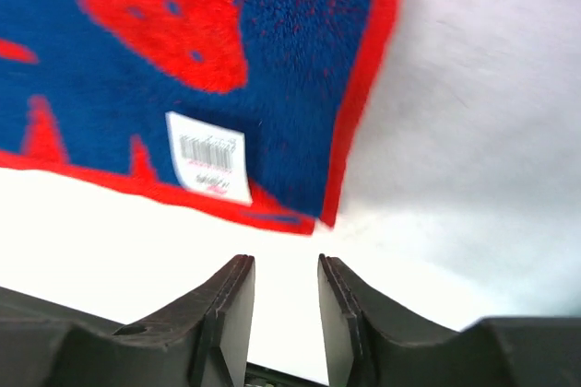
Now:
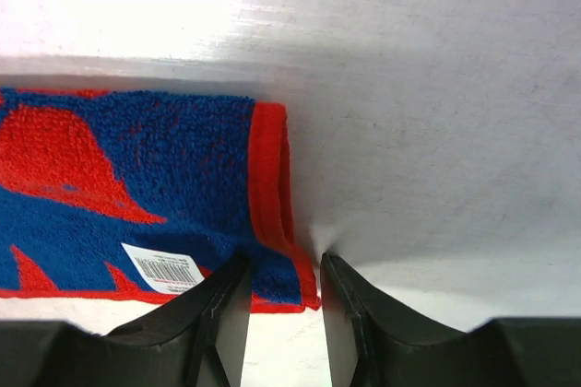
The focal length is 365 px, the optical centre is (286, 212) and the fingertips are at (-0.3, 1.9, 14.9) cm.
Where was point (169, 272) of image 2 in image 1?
[208, 154]
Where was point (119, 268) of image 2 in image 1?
[146, 147]
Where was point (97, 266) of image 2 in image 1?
[122, 141]
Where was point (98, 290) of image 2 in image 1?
[109, 172]
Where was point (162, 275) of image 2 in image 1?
[199, 157]
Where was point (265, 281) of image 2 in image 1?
[290, 190]
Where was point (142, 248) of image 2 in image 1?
[191, 119]
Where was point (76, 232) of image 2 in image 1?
[120, 91]
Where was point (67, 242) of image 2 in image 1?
[104, 103]
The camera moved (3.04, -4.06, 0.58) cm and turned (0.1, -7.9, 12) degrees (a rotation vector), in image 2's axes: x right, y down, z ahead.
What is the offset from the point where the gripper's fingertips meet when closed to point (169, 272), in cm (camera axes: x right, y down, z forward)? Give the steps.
Match in image 1: (208, 154)
Lens distortion: small
Without the rotation = (208, 154) rotated by (-0.1, 7.9, -12) degrees = (249, 168)
Parallax in y = 168 - 272 = -104 px
Pixels from centre = 168 - 212 = -44 px
Depth = (focal length * move down - pixels from centre * move ahead) / parallax = (365 * (-4.06) - (-44) * 0.58) / (-104) = (-1481.9 - (-25.52)) / (-104) = -1456.38 / (-104) = 14.0 cm
Right of the camera = (x - centre x) * depth / focal length = (169 - 286) * 14.0 / 365 = -4.5 cm
Down from the camera = (y - centre y) * depth / focal length = (272 - 212) * 14.0 / 365 = 2.3 cm
Offset = (right, down, depth) - fingertips = (-4.5, 2.3, 14.0) - (-0.3, 1.9, 14.9) = (-4.2, 0.4, -0.9) cm
Would closing now pinch that exact spot? maybe
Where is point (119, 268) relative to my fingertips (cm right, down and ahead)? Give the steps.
Match in image 1: (146, 147)
Lens distortion: small
Without the rotation = (146, 147) rotated by (-0.1, 7.9, -12) degrees = (191, 175)
Parallax in y = 175 - 268 = -93 px
Pixels from centre = 175 - 212 = -37 px
Depth = (focal length * move down - pixels from centre * move ahead) / parallax = (365 * (-4.06) - (-37) * 0.58) / (-93) = (-1481.9 - (-21.46)) / (-93) = -1460.44 / (-93) = 15.7 cm
Right of the camera = (x - centre x) * depth / focal length = (119 - 286) * 15.7 / 365 = -7.2 cm
Down from the camera = (y - centre y) * depth / focal length = (268 - 212) * 15.7 / 365 = 2.4 cm
Offset = (right, down, depth) - fingertips = (-7.2, 2.4, 15.7) - (-0.3, 1.9, 14.9) = (-6.9, 0.5, 0.8) cm
Would closing now pinch that exact spot? no
